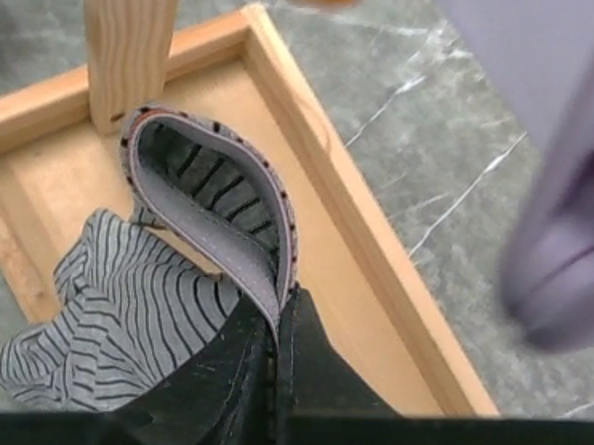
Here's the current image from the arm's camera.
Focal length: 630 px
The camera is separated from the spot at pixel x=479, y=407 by 430 mm.
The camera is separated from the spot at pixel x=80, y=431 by 34 mm.
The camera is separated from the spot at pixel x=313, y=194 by 484 mm.
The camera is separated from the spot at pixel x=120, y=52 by 348 mm.
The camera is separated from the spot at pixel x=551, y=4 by 479 mm.
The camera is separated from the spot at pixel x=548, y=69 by 511 mm.
